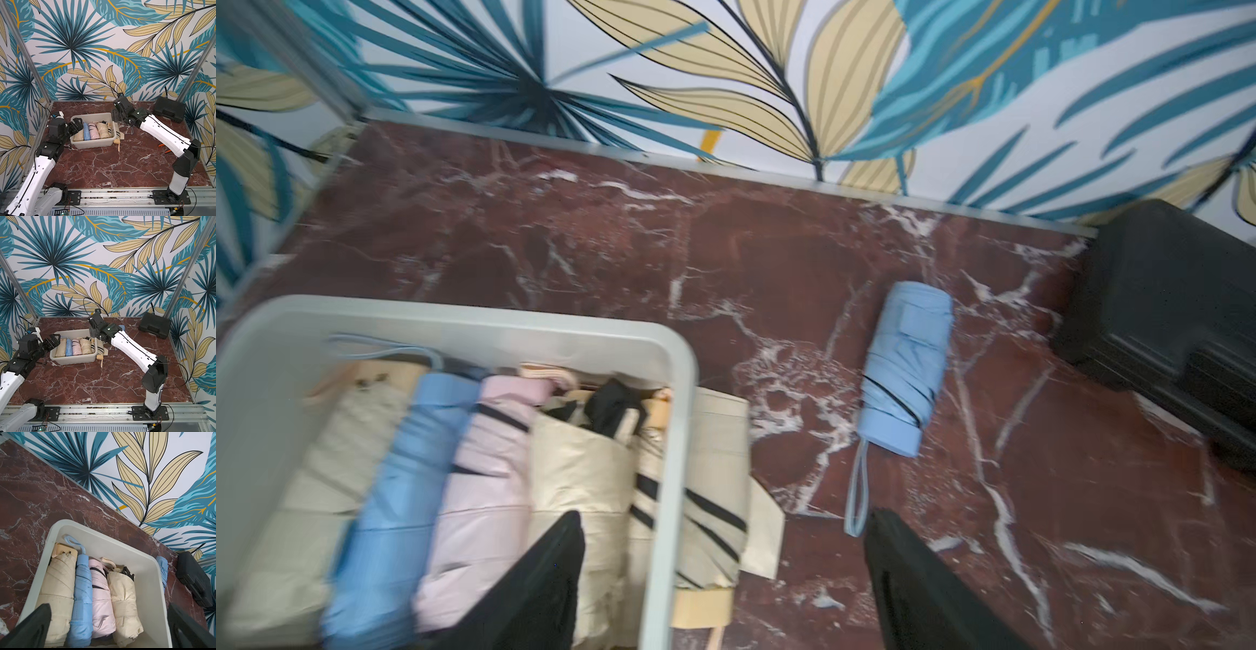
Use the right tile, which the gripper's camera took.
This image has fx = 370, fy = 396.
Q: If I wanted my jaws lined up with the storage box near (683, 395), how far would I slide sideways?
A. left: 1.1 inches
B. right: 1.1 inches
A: A.
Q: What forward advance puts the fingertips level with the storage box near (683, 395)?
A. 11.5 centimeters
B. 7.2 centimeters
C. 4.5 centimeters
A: A.
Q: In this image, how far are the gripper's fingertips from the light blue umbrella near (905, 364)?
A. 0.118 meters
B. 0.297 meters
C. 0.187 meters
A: B.
